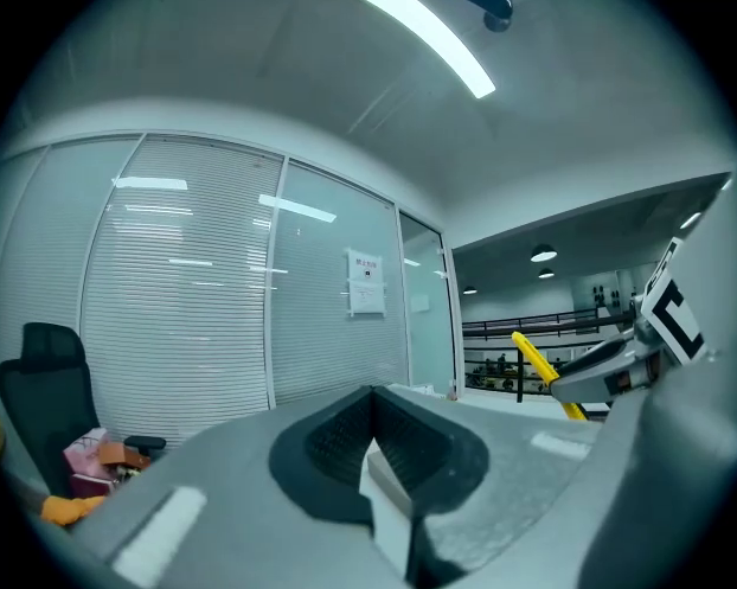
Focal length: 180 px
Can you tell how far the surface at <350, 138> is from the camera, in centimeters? Somewhere near 145.3 centimeters.
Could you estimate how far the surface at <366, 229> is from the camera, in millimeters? Its depth is about 1381 millimeters.
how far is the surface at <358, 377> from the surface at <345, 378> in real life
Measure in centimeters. About 9.8 centimeters, straight-line.
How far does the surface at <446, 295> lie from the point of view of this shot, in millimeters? That's 2041 millimeters.
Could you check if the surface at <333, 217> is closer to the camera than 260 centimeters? yep
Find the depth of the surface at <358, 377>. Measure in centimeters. Somewhere near 112.1 centimeters.
